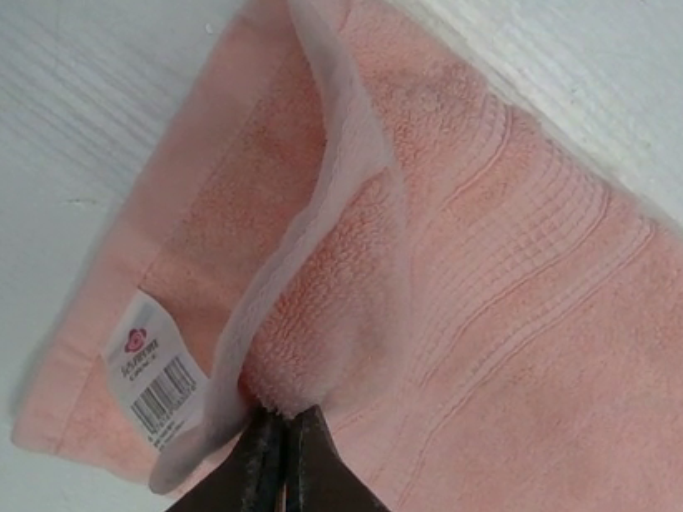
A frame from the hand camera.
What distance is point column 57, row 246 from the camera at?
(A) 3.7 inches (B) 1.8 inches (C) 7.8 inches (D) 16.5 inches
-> (C) 7.8 inches
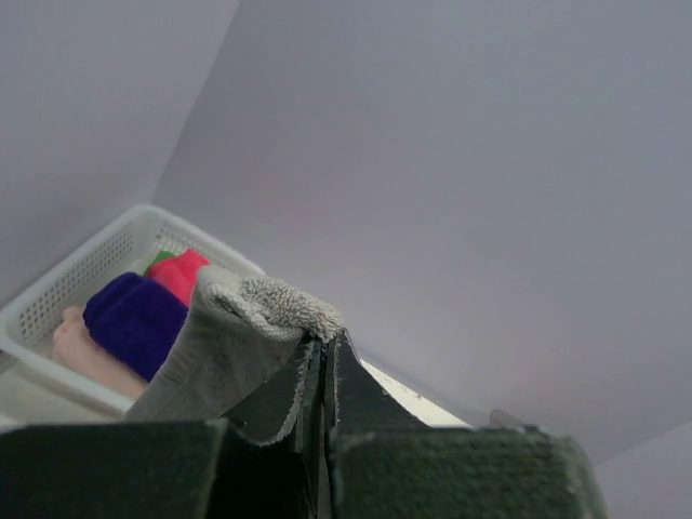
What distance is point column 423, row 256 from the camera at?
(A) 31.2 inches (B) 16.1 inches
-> (A) 31.2 inches
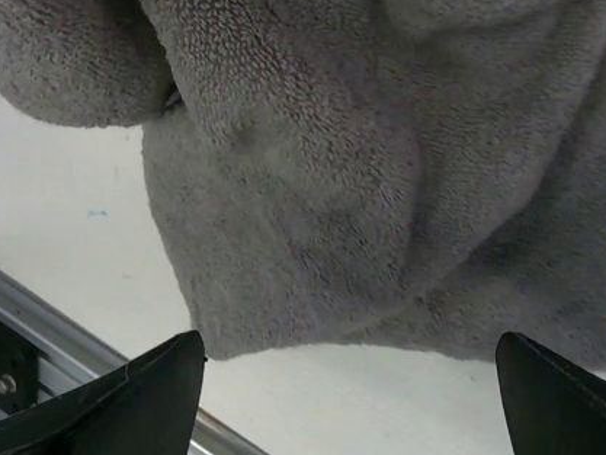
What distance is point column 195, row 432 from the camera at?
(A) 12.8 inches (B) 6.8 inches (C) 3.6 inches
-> (A) 12.8 inches
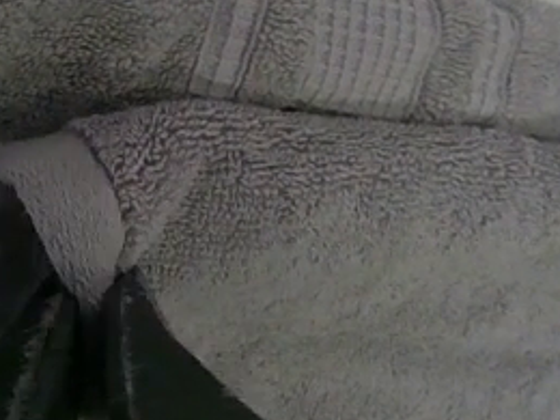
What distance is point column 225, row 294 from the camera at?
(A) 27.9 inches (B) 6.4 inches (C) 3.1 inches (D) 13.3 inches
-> (B) 6.4 inches
